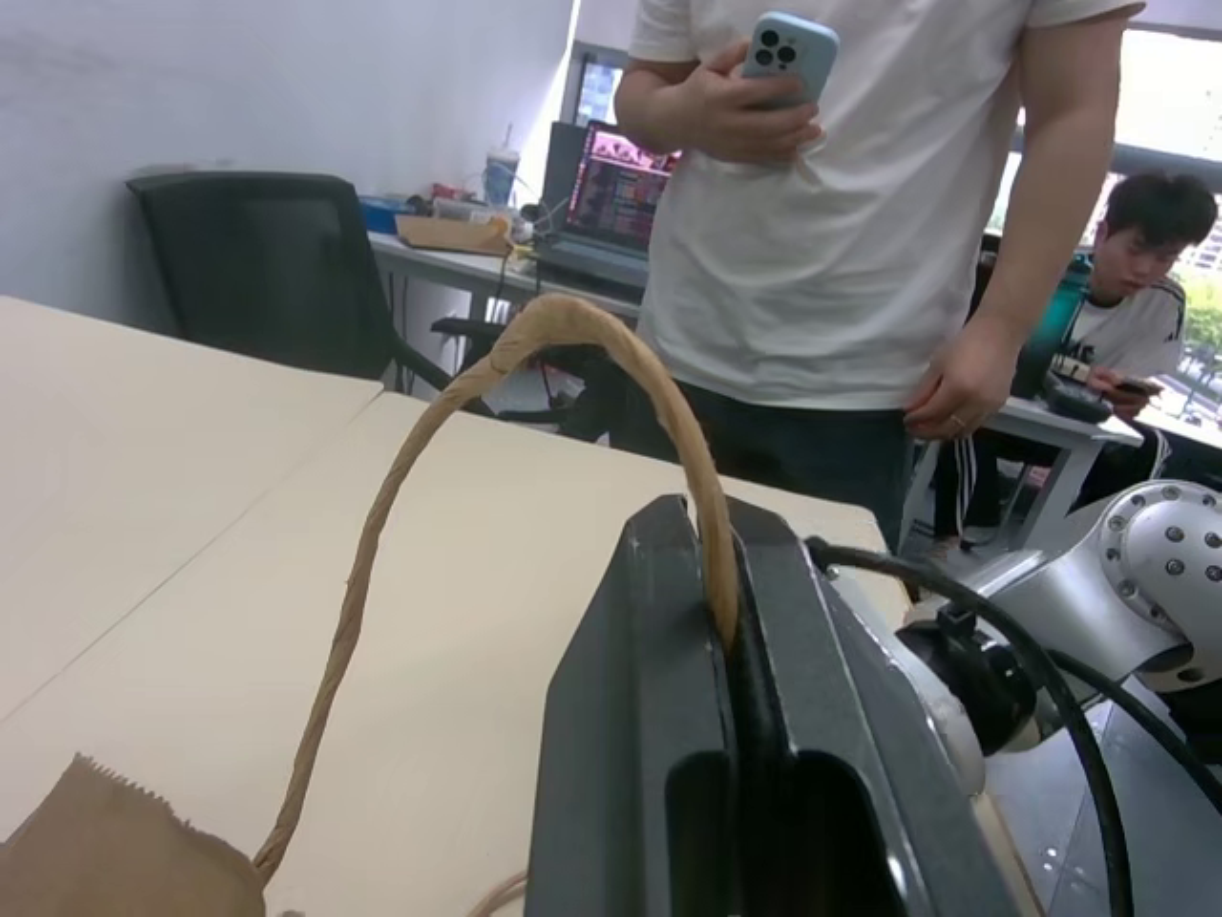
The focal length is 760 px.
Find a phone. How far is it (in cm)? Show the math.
Pixel: (791, 46)
Edges: (750, 51), (827, 77)
Size in pixels = sqrt((827 - 750)**2 + (77 - 51)**2) = 81 px
Real size ~ 7.0 cm
Depth = focal length * real size / size in pixels = 760 * 7.0 / 81 = 65.7 cm
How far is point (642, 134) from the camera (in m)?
0.812
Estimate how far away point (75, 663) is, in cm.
35.7
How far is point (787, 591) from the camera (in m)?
0.070
